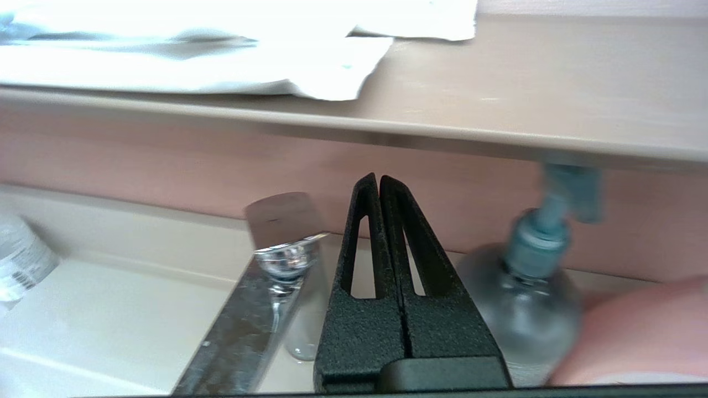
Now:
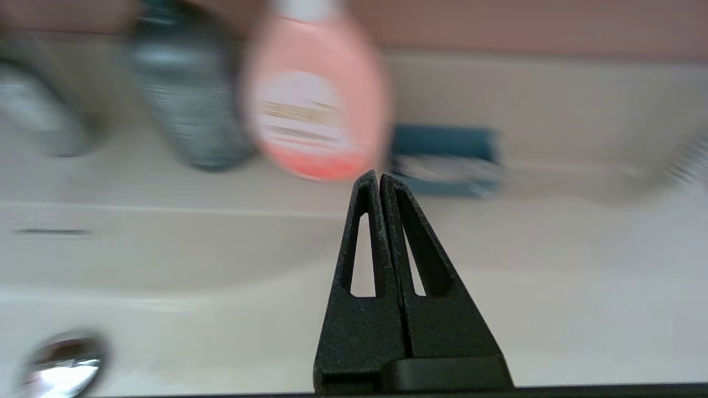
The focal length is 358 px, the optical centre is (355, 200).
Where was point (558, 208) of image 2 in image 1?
out of view
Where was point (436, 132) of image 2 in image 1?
out of view
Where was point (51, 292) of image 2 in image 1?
out of view
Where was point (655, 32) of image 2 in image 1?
out of view
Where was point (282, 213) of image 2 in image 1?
out of view
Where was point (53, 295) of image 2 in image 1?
out of view
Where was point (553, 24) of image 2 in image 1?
out of view
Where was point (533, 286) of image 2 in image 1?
out of view
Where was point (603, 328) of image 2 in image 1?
out of view
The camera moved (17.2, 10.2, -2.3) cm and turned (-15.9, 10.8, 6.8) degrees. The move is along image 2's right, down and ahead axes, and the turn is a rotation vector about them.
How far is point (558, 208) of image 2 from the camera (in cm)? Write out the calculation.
Match in image 1: out of view, so can't triangulate
Depth by eye ≈ 37.1 cm
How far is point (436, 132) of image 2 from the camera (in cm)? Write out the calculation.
Match in image 1: out of view, so can't triangulate
Depth by eye ≈ 36.2 cm
